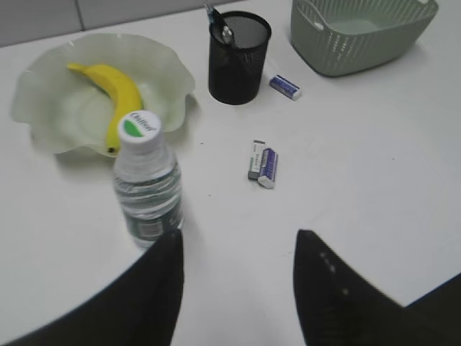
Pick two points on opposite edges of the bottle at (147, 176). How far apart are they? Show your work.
Physical span ≈ 5.4 cm
Edge pixels: (114, 188), (178, 166)
Apparent span = √((178 − 114)² + (188 − 166)²) = 68 px
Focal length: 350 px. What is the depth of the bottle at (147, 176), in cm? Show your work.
Distance = focal length × physical span / apparent span = 350 × 5.4 / 68 = 27.8 cm
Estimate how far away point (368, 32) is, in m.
0.483
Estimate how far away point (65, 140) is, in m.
0.432
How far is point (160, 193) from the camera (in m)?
0.293
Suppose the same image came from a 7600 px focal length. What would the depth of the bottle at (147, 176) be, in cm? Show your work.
Distance = focal length × physical span / apparent span = 7600 × 5.4 / 68 = 603.5 cm
